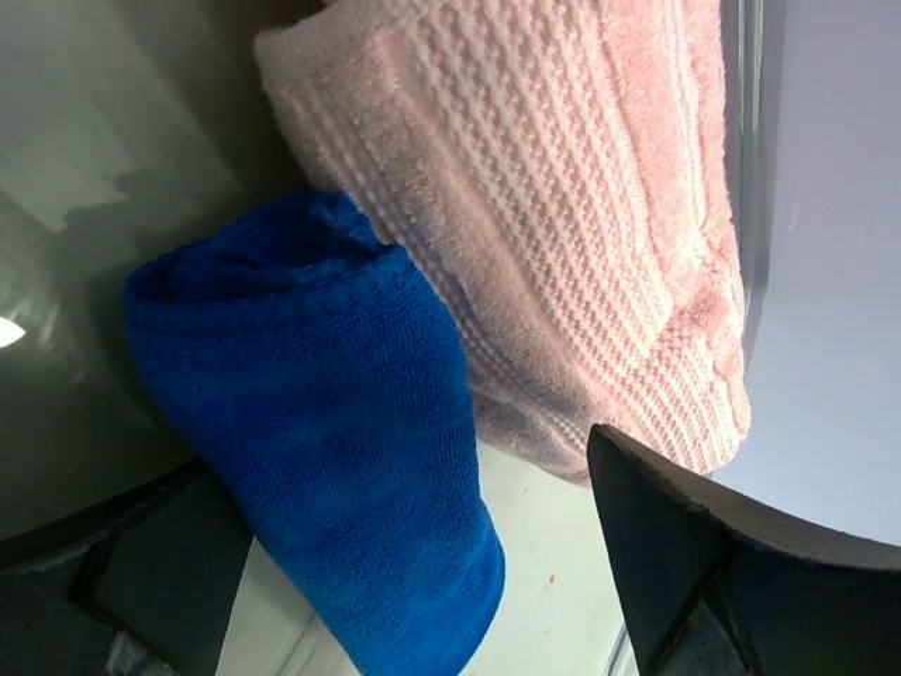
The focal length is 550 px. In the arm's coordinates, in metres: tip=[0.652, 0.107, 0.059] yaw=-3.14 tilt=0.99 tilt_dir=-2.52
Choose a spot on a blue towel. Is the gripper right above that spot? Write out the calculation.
Blue towel: pixel (296, 345)
Where the gripper would land: (429, 433)
Offset right in the image ≈ -0.045 m
Offset up in the image ≈ 0.039 m
Image right, in the arm's axes = (cos(yaw), sin(yaw)) = (cos(-3.14), sin(-3.14)) = (-1.000, -0.002)
Image up, in the arm's axes = (-sin(yaw), cos(yaw)) = (0.002, -1.000)
Move = offset right × image right + offset up × image up = -0.045 × (-1.000, -0.002) + 0.039 × (0.002, -1.000) = (0.045, -0.039) m
Target = tip + move = (0.652, 0.107) + (0.045, -0.039) = (0.697, 0.068) m
Distance to move = √(0.045² + (-0.039)²) = 0.060 m
Lined up (within 0.02 m)? 0.060 ≥ 0.02, so no
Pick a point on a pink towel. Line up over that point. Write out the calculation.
Pink towel: pixel (530, 141)
Where the gripper would land: (429, 433)
Offset right in the image ≈ -0.012 m (measured parallel to the ground, though from here the point appears right of the landing spot)
Offset up in the image ≈ 0.074 m
Image right, in the arm's axes = (cos(yaw), sin(yaw)) = (cos(-3.14), sin(-3.14)) = (-1.000, -0.002)
Image up, in the arm's axes = (-sin(yaw), cos(yaw)) = (0.002, -1.000)
Move = offset right × image right + offset up × image up = -0.012 × (-1.000, -0.002) + 0.074 × (0.002, -1.000) = (0.012, -0.074) m
Target = tip + move = (0.652, 0.107) + (0.012, -0.074) = (0.664, 0.033) m
Distance to move = √(0.012² + (-0.074)²) = 0.075 m
Lined up before the move (within 0.02 m)? 0.075 ≥ 0.02, so no
